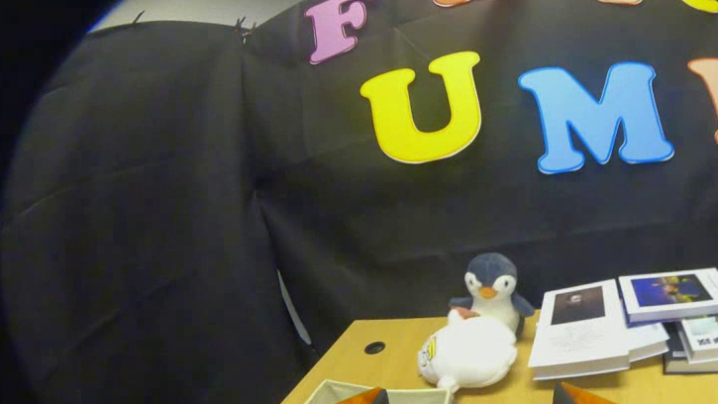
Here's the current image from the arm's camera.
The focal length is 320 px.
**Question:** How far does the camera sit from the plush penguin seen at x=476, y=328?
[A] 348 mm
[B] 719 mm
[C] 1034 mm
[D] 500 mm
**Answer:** [D]

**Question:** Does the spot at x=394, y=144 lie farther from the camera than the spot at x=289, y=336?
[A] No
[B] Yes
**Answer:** [A]

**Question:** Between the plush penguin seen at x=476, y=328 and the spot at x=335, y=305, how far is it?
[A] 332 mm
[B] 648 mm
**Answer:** [B]

